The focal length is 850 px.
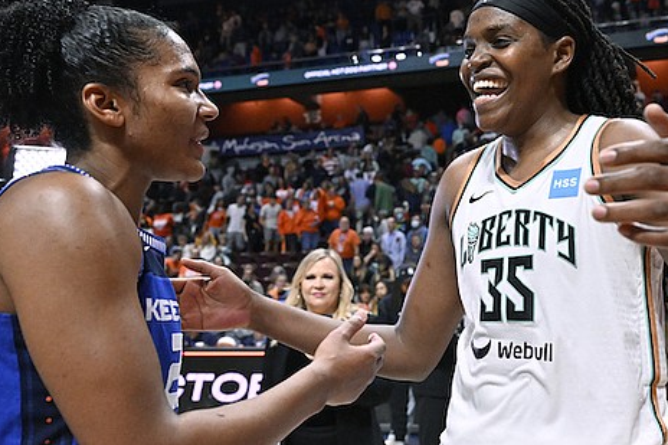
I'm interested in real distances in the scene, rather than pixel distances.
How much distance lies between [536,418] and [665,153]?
77cm

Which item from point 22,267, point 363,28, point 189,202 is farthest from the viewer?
point 363,28

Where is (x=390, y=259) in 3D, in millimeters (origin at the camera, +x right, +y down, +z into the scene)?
(843, 555, 12563)

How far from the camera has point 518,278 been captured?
1.85m

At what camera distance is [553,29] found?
2079 millimetres

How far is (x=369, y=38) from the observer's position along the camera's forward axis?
2043cm

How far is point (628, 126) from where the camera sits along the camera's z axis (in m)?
1.88

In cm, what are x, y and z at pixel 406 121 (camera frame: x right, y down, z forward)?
(163, -225, 1907)

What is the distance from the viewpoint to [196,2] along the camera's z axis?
2365 centimetres

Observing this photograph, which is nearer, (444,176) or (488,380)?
(488,380)

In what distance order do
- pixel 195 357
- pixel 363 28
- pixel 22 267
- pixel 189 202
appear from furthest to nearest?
pixel 363 28
pixel 189 202
pixel 195 357
pixel 22 267

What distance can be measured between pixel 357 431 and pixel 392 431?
4131 mm

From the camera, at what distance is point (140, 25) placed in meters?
1.55

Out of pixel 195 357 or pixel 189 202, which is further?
pixel 189 202

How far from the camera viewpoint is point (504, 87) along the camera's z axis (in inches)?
80.6

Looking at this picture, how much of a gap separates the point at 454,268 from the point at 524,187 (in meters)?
0.38

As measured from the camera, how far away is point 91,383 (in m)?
1.21

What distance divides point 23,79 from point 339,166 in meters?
15.9

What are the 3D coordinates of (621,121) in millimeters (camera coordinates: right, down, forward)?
(648, -227, 1908)

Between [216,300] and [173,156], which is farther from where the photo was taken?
[216,300]

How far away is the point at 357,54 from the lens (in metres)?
18.3

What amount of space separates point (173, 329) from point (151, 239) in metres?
0.17

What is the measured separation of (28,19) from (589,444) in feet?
4.45
